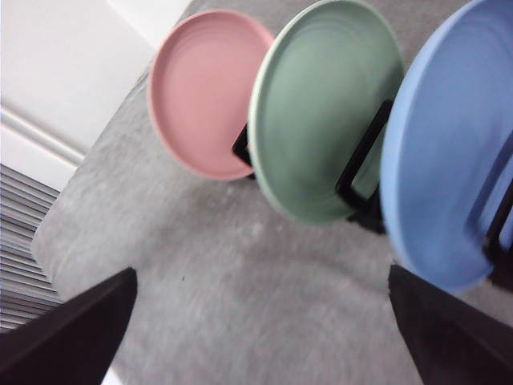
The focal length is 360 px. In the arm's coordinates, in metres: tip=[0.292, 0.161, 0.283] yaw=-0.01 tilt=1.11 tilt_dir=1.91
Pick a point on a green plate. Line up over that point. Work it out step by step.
Green plate: at (330, 68)
Spot straight below the gripper: (437, 381)
Gap right in the image ~ 0.003 m
Gap up in the image ~ 0.235 m
Image right, in the arm's axes = (cos(yaw), sin(yaw)) = (cos(-0.01), sin(-0.01)) = (1.000, -0.010)
Image up, in the arm's axes = (-sin(yaw), cos(yaw)) = (0.010, 1.000)
Move = gap right * image right + gap up * image up = 0.003 * (1.000, -0.010) + 0.235 * (0.010, 1.000) = (0.005, 0.235) m
New position = tip + move = (0.292, 0.161) + (0.005, 0.235) = (0.297, 0.396) m
Distance to move = sqrt(0.005**2 + 0.235**2) = 0.235 m
Lined up before the move (within 0.02 m)? 0.235 >= 0.02, so no
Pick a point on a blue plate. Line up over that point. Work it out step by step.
Blue plate: at (447, 160)
Spot straight below the gripper: (437, 381)
Gap right in the image ~ 0.064 m
Gap up in the image ~ 0.132 m
Image right, in the arm's axes = (cos(yaw), sin(yaw)) = (cos(-0.01), sin(-0.01)) = (1.000, -0.010)
Image up, in the arm's axes = (-sin(yaw), cos(yaw)) = (0.010, 1.000)
Move = gap right * image right + gap up * image up = 0.064 * (1.000, -0.010) + 0.132 * (0.010, 1.000) = (0.065, 0.131) m
New position = tip + move = (0.292, 0.161) + (0.065, 0.131) = (0.357, 0.292) m
Distance to move = sqrt(0.065**2 + 0.131**2) = 0.146 m
Lined up before the move (within 0.02 m)? 0.146 >= 0.02, so no
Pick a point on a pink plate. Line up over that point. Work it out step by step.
Pink plate: at (207, 62)
Spot straight below the gripper: (437, 381)
Gap right in the image ~ -0.146 m
Gap up in the image ~ 0.346 m
Image right, in the arm's axes = (cos(yaw), sin(yaw)) = (cos(-0.01), sin(-0.01)) = (1.000, -0.010)
Image up, in the arm's axes = (-sin(yaw), cos(yaw)) = (0.010, 1.000)
Move = gap right * image right + gap up * image up = -0.146 * (1.000, -0.010) + 0.346 * (0.010, 1.000) = (-0.143, 0.347) m
New position = tip + move = (0.292, 0.161) + (-0.143, 0.347) = (0.149, 0.508) m
Distance to move = sqrt((-0.143)**2 + 0.347**2) = 0.375 m
Lined up before the move (within 0.02 m)? 0.375 >= 0.02, so no
